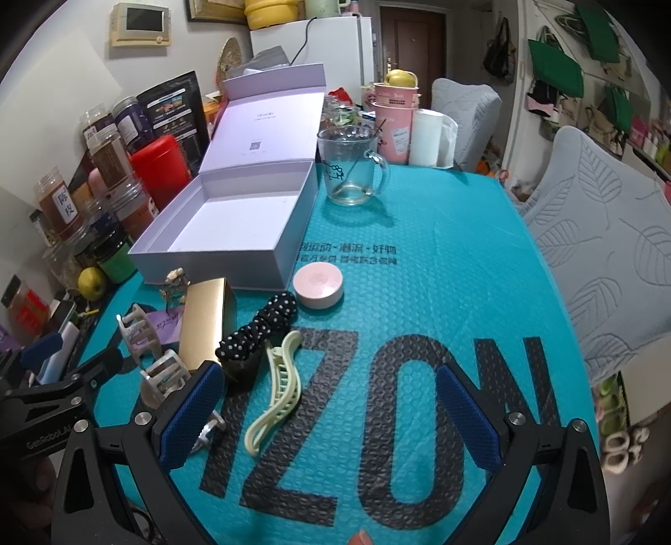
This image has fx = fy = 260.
> Which of these two is further from the camera: the pink round case, the gold box?
the pink round case
> How wide does the hand have to open to take the pink round case in centimeters?
4.9 cm
> How far from the camera would you say the black dotted scrunchie is in centimeters?
21.0 cm
